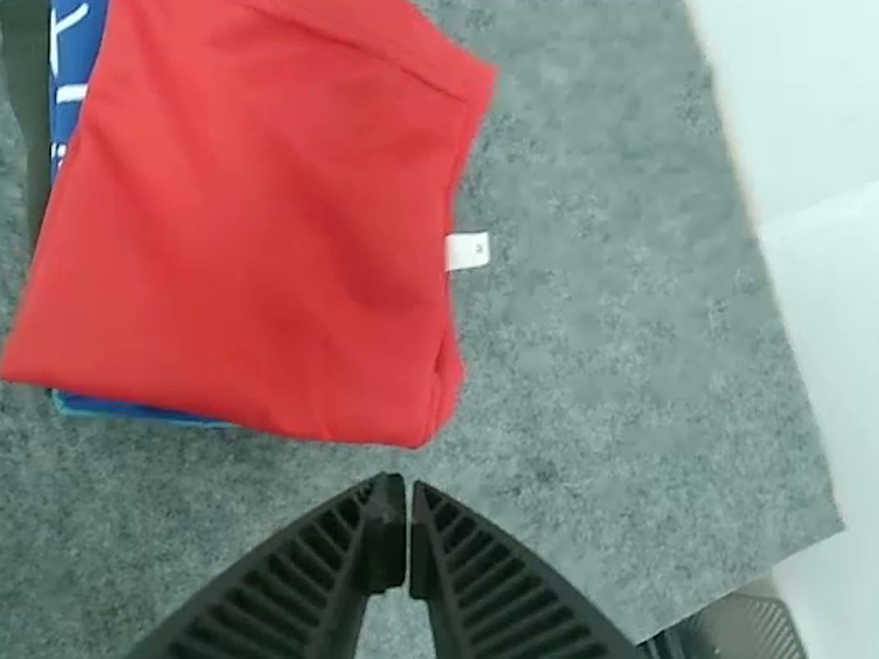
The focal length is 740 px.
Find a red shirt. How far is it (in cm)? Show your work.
Pixel: (242, 210)
Edge pixels: (52, 172), (450, 224)
Size in pixels = √((450 - 52)² + (224 - 172)²) = 401 px
True size ≈ 13.9 cm
Depth = focal length × true size / size in pixels = 740 × 13.9 / 401 = 25.7 cm
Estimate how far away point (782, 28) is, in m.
0.436
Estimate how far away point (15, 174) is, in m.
0.288
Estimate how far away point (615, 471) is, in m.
0.403
